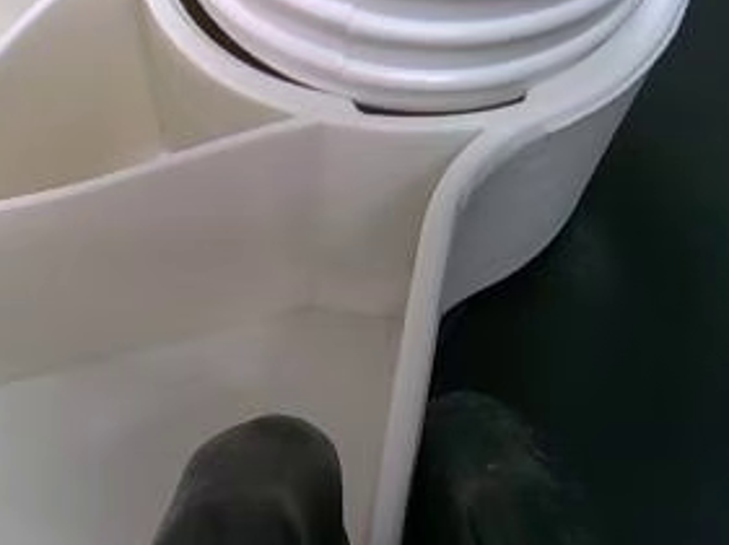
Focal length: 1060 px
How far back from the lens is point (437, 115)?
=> Estimated at 4.3in.
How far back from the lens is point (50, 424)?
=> Estimated at 5.4in.
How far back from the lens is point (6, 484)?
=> Estimated at 5.3in.
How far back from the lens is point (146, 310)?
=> Estimated at 5.3in.
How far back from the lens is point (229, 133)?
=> Estimated at 4.6in.
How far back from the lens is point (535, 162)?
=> Estimated at 4.6in.
